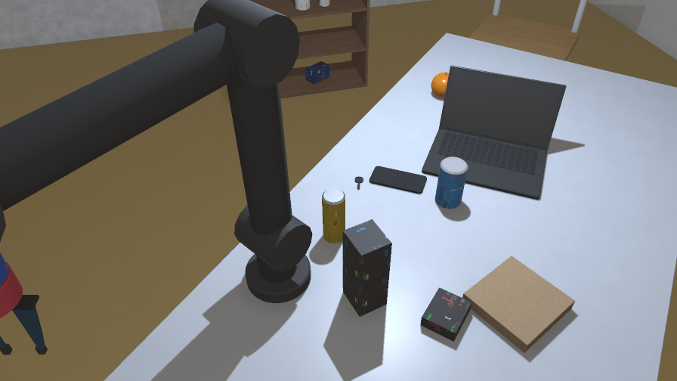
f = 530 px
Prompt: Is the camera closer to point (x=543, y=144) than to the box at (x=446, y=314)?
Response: no

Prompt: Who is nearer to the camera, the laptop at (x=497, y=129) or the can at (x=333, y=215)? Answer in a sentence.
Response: The closer one is the can.

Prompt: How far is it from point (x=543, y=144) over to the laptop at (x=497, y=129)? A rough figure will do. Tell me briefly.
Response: Estimated: 131 millimetres.

